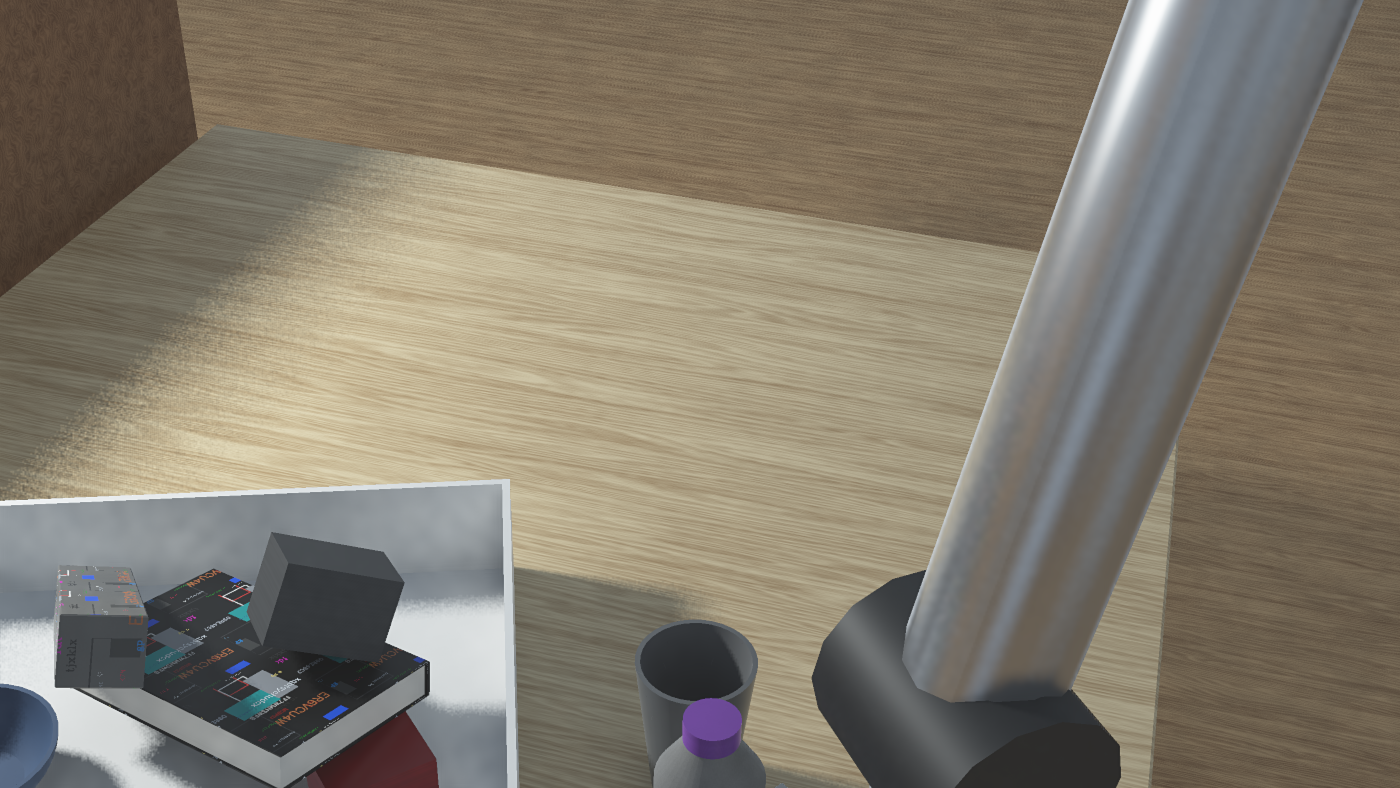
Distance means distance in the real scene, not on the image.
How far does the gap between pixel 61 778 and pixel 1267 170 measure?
74.8cm

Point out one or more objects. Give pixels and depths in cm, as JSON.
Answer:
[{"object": "block", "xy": [324, 598], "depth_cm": 95.5}, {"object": "book", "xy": [257, 687], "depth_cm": 94.9}]

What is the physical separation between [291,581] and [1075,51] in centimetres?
292.0

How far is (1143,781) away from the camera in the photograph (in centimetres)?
99.7

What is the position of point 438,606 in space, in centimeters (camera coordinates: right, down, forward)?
(-17.3, 14.0, 110.5)

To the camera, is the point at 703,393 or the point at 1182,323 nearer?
the point at 1182,323

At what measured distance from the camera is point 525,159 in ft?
10.007

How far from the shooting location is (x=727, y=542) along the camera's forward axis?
117.3cm

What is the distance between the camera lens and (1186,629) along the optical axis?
203.6 cm

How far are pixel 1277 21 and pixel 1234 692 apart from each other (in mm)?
1514

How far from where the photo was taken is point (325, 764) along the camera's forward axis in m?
0.944

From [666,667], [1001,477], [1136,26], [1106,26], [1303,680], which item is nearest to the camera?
[1136,26]

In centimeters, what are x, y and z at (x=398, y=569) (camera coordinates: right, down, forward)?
(-20.4, 11.9, 112.9)

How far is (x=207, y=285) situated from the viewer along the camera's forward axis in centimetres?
144.5

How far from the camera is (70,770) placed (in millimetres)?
977

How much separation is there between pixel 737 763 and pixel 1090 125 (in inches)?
15.06

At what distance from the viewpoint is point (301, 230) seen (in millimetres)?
1530

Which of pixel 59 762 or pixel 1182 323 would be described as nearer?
pixel 1182 323
